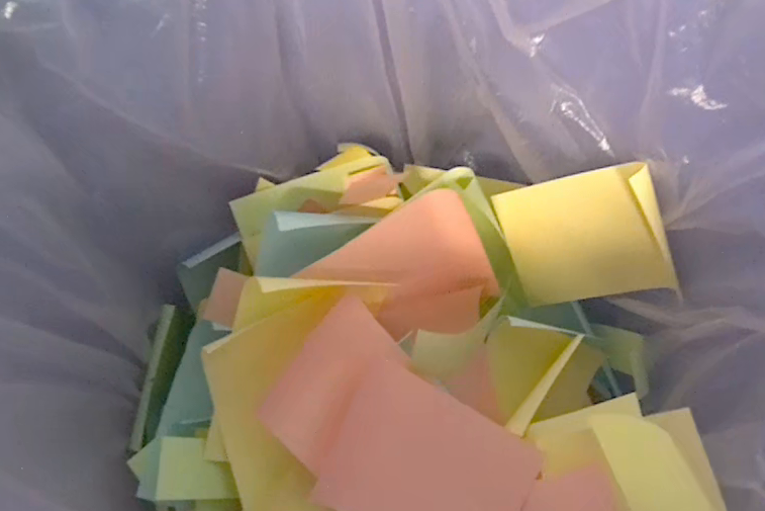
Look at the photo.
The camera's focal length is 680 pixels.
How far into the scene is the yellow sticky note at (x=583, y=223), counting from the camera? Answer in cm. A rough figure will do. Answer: 26 cm
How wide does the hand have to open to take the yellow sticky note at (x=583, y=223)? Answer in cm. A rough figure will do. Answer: 6 cm
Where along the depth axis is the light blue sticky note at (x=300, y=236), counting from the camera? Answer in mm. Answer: 245 mm
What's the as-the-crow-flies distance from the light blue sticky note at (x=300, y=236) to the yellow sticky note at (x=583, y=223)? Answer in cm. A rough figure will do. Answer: 11 cm
